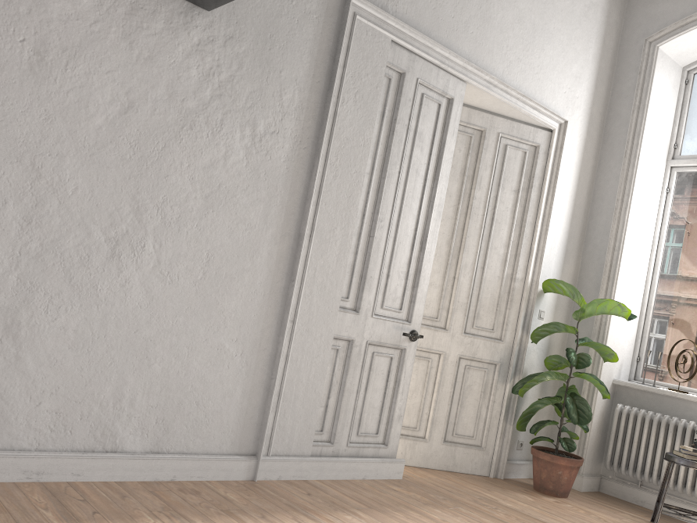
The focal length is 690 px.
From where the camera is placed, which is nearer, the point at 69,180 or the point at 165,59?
the point at 69,180

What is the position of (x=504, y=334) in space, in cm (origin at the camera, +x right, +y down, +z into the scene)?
(123, 58, 551)

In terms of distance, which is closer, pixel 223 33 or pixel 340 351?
pixel 223 33

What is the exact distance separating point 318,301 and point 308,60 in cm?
142

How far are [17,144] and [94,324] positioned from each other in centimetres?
90

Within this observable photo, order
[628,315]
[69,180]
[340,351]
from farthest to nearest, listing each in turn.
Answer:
[628,315] > [340,351] > [69,180]

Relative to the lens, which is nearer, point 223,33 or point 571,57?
point 223,33

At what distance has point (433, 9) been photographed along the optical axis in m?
4.68

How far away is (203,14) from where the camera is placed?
3.60 m

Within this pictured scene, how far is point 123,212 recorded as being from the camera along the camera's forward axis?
11.1 feet

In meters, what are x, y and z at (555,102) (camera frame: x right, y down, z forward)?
(1.66, -1.27, 5.64)

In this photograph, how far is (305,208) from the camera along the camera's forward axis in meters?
4.10

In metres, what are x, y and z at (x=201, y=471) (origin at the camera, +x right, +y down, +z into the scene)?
(-0.80, 1.15, 3.74)

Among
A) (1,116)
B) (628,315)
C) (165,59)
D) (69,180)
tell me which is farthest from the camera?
(628,315)

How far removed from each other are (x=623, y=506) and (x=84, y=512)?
415cm

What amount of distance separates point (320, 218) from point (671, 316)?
3.43m

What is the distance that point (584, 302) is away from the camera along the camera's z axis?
5.43 metres

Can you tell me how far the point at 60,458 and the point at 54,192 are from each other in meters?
1.25

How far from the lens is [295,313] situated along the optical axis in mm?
4102

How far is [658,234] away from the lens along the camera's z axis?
6073 millimetres

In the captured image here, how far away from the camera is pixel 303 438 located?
4.21 meters

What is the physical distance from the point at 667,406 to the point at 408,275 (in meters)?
2.49

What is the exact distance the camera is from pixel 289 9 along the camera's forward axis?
394 centimetres
